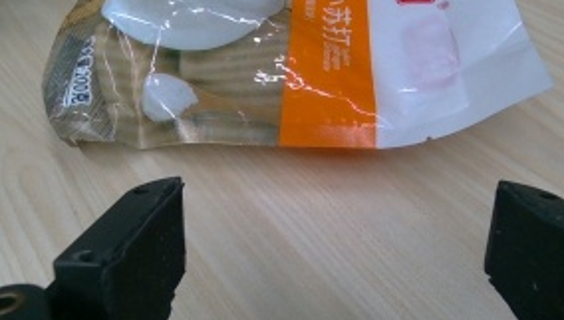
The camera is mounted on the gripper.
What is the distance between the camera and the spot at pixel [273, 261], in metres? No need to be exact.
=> 0.15 meters
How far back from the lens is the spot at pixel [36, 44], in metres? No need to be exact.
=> 0.23 meters
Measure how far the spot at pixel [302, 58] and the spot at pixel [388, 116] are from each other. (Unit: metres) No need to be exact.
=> 0.04 meters
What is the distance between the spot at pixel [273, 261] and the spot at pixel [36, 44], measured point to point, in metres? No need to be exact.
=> 0.18 meters
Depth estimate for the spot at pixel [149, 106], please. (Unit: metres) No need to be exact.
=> 0.18 meters
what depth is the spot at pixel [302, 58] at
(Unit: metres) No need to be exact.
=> 0.18 meters
